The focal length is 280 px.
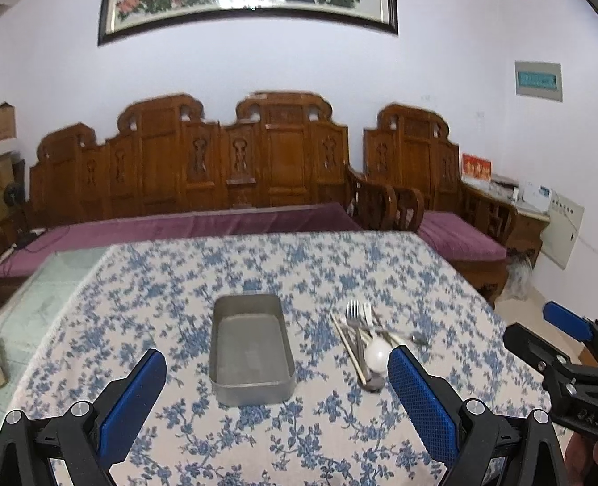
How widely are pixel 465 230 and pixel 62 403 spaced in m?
1.685

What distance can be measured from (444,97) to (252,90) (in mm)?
1222

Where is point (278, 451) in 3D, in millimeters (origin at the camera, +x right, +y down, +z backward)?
(-21, 265, -277)

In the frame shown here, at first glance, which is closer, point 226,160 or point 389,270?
point 389,270

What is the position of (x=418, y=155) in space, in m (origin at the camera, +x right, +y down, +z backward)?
(0.748, -0.556, -1.544)

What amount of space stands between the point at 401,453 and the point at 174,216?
4.527 feet

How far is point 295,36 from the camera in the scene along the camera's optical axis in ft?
4.062

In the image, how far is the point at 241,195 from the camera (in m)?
1.444

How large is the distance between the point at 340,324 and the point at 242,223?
2.823 ft

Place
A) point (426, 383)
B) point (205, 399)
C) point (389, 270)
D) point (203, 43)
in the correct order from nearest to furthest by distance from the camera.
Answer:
1. point (426, 383)
2. point (205, 399)
3. point (389, 270)
4. point (203, 43)

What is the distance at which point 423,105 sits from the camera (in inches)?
58.00

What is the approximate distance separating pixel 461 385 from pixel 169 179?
1.531m

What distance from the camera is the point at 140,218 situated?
1319 mm

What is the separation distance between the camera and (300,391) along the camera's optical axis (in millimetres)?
369

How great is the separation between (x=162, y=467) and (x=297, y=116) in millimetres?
1544

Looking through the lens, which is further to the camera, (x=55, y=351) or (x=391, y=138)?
(x=391, y=138)

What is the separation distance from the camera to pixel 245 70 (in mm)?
1285

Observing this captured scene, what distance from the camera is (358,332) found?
48.3 cm

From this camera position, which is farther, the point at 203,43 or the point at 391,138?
the point at 391,138

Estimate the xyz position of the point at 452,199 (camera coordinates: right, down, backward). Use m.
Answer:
(1.021, -0.314, -1.611)

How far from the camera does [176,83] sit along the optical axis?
124.4 centimetres

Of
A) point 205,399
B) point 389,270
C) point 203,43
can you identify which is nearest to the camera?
point 205,399

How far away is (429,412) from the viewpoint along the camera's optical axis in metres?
0.073
